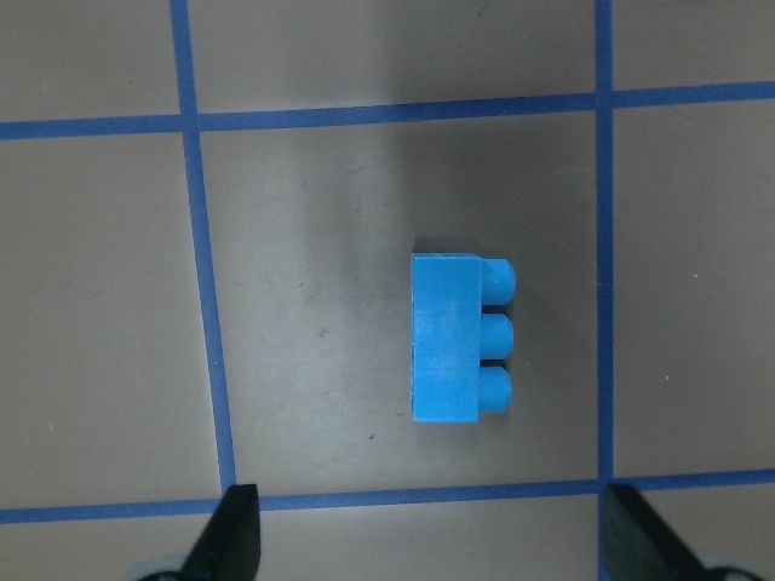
distance gripper fingertips→the blue three-stud block?
1. 3.4 inches 2. 21.7 inches 3. 6.3 inches 4. 11.7 inches
3.
